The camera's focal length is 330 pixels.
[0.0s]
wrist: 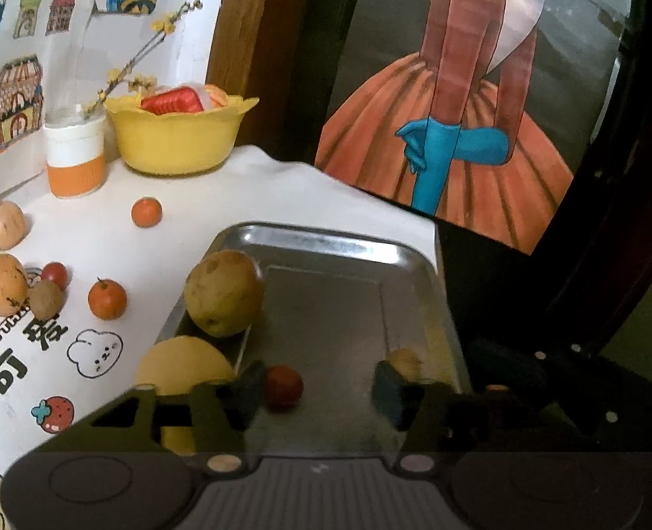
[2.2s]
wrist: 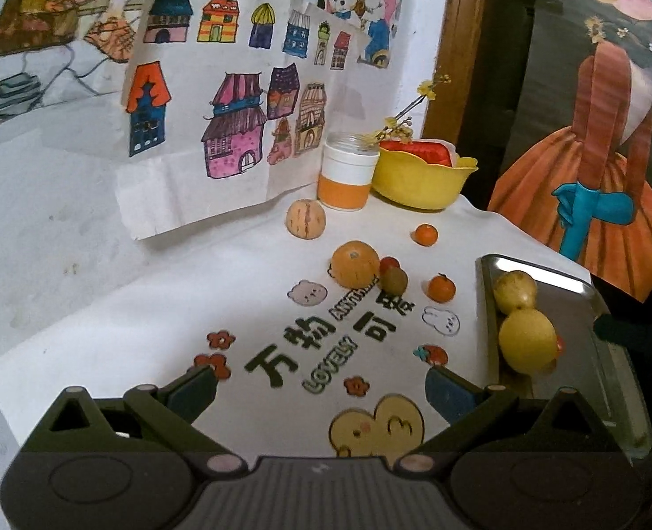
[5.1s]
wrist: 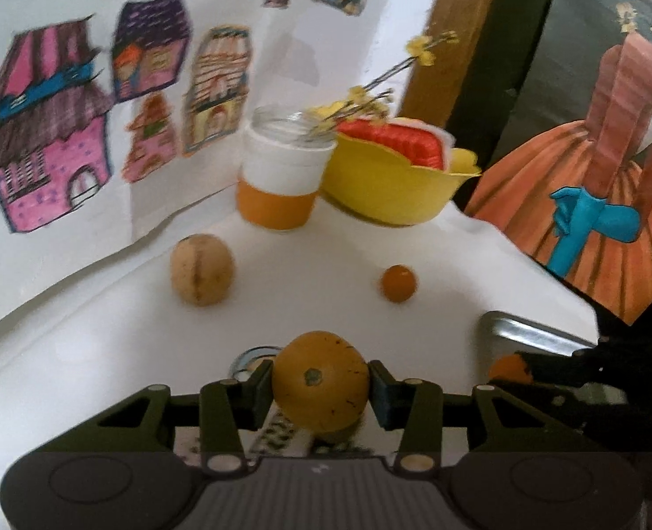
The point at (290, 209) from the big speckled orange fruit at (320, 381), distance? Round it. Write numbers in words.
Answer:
Twenty centimetres.
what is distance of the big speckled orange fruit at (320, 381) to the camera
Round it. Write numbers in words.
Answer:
Twelve centimetres.
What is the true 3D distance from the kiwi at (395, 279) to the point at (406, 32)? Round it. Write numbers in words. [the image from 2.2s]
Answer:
Fifty-four centimetres.
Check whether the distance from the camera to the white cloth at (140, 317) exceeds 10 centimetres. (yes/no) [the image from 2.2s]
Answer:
Yes.
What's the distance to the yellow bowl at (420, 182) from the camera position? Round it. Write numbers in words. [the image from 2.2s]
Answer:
Forty-nine centimetres.
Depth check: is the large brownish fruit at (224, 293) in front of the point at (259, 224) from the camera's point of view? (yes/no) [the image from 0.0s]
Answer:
Yes.
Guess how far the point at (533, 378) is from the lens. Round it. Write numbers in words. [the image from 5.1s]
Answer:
Fifteen centimetres.
